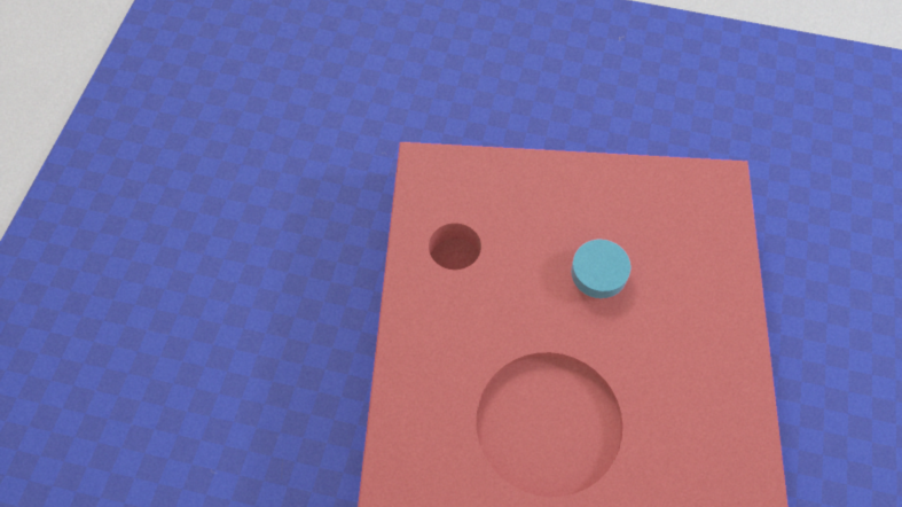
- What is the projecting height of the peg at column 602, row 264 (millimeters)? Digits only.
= 6
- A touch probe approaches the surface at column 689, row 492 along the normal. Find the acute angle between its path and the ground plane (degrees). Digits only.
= 90
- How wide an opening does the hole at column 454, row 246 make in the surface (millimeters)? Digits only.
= 19
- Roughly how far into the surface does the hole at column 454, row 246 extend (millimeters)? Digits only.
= 12
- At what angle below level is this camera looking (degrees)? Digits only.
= 63
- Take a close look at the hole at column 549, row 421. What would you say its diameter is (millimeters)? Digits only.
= 47
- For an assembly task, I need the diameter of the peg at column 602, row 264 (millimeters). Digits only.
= 20
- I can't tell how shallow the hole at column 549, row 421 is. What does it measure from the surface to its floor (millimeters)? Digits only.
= 4
